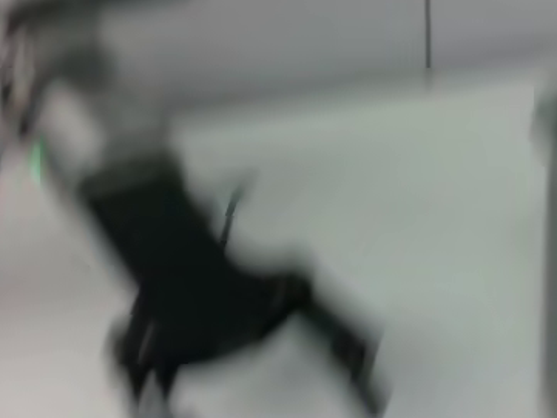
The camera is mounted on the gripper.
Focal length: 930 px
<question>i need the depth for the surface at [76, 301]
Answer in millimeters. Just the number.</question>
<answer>642</answer>
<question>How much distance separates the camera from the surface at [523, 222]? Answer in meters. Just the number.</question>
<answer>0.654</answer>
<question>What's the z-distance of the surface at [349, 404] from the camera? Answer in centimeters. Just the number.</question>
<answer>53.0</answer>
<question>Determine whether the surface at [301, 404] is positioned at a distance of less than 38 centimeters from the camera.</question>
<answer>No</answer>
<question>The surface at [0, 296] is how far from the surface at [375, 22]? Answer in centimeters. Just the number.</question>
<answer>35.9</answer>
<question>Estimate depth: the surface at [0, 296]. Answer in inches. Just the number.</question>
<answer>25.9</answer>
